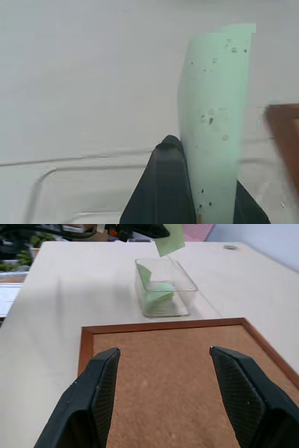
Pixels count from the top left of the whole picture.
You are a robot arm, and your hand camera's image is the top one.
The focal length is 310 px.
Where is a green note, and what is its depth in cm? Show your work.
Location: (216, 120)
Edges: (198, 215), (220, 30)
Span in pixels = √((220 − 198)² + (215 − 30)²) = 186 px
Real span ≈ 4.2 cm
Distance from the camera = focal length × real span / span in pixels = 310 × 4.2 / 186 = 7.0 cm
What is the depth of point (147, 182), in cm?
7.0
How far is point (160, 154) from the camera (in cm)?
7.8
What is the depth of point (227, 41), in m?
0.071
